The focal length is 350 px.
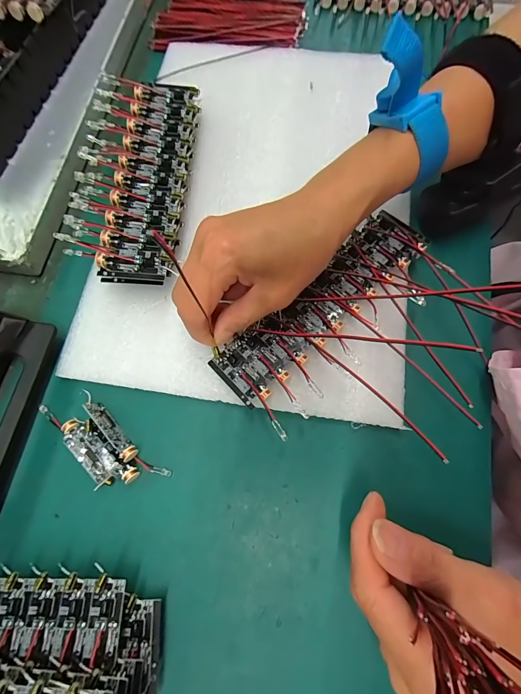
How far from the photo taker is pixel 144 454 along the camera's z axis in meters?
0.213

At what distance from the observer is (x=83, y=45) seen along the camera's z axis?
0.311 meters

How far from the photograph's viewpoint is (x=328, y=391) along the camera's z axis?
20.9cm

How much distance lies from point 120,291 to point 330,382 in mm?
154

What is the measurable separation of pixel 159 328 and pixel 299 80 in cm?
24.5

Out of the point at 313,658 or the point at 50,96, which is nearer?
the point at 313,658

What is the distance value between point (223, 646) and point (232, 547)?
1.81 inches

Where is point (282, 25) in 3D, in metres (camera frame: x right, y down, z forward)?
(0.021, -0.298, 0.320)

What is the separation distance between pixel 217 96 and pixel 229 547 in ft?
1.106

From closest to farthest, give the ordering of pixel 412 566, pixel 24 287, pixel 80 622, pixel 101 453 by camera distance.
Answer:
pixel 412 566 → pixel 80 622 → pixel 101 453 → pixel 24 287

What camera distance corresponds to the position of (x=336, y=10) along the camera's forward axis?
1.069ft

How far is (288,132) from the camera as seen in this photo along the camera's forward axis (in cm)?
27.7

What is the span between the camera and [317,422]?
0.211 m

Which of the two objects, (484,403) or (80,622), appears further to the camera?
(484,403)

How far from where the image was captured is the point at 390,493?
200 mm

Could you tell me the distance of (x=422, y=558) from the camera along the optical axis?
5.37 inches

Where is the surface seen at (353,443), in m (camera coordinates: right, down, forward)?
(0.056, 0.058, 0.207)

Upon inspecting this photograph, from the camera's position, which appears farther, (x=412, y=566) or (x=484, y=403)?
(x=484, y=403)

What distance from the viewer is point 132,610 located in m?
0.177

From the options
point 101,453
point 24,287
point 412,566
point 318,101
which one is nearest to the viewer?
point 412,566

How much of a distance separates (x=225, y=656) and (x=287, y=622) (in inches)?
1.41

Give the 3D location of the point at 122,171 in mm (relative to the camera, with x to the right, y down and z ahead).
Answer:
(-94, -120, 236)

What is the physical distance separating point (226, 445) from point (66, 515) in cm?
10.1
